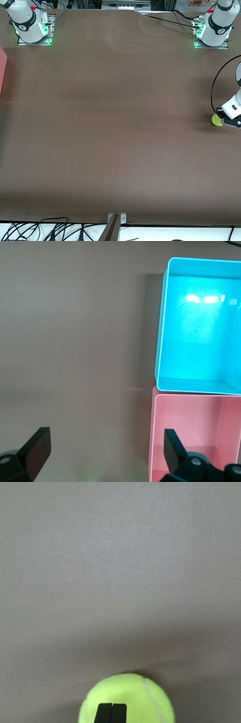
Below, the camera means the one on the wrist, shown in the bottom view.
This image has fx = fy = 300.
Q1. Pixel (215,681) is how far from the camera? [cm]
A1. 23 cm

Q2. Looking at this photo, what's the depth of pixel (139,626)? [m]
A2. 0.23 m

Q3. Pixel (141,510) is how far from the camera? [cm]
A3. 23 cm

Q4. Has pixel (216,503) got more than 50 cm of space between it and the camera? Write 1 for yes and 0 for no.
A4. 0

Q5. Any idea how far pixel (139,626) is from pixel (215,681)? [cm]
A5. 7 cm

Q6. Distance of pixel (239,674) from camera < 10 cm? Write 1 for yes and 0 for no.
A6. 0

